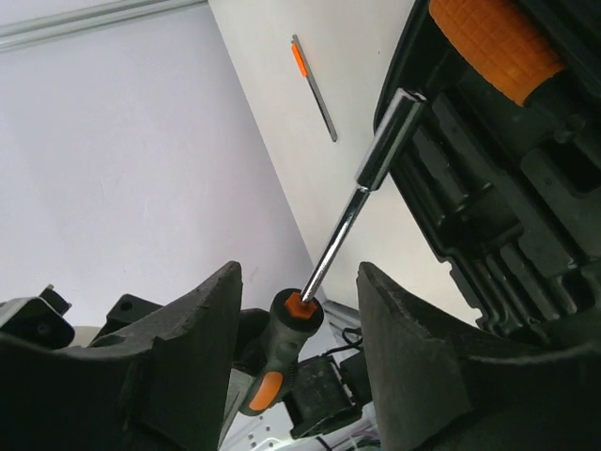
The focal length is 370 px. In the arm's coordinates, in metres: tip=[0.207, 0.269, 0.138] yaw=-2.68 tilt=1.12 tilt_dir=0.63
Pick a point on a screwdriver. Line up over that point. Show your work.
Screwdriver: pixel (295, 312)
Going straight down, the gripper lands at: (504, 173)
Offset right in the picture ≈ 0.009 m (measured in the arm's xy plane; from this camera angle, the point appears left of the landing spot)
Offset up in the picture ≈ -0.024 m
Picture right, in the arm's axes = (cos(yaw), sin(yaw)) = (cos(-2.68), sin(-2.68)) = (-0.895, -0.445)
Picture up, in the arm's axes = (-sin(yaw), cos(yaw)) = (0.445, -0.895)
Move = offset right × picture right + offset up × picture up = 0.009 × (-0.895, -0.445) + (-0.024) × (0.445, -0.895) = (-0.019, 0.017) m
Goal = tip + move = (0.207, 0.269) + (-0.019, 0.017) = (0.188, 0.286) m
Distance to move = √((-0.019)² + 0.017²) = 0.025 m
Lined up before moving (within 0.02 m)? 0.025 ≥ 0.02, so no
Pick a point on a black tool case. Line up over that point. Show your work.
Black tool case: pixel (527, 232)
Going straight down, the gripper lands at: (504, 173)
Offset right in the picture ≈ 0.026 m
Offset up in the picture ≈ -0.014 m
Picture right, in the arm's axes = (cos(yaw), sin(yaw)) = (cos(-2.68), sin(-2.68)) = (-0.895, -0.445)
Picture up, in the arm's axes = (-sin(yaw), cos(yaw)) = (0.445, -0.895)
Move = offset right × picture right + offset up × picture up = 0.026 × (-0.895, -0.445) + (-0.014) × (0.445, -0.895) = (-0.029, 0.001) m
Goal = tip + move = (0.207, 0.269) + (-0.029, 0.001) = (0.178, 0.270) m
Distance to move = √((-0.029)² + 0.001²) = 0.029 m
Lined up before moving (within 0.02 m)? 0.029 ≥ 0.02, so no
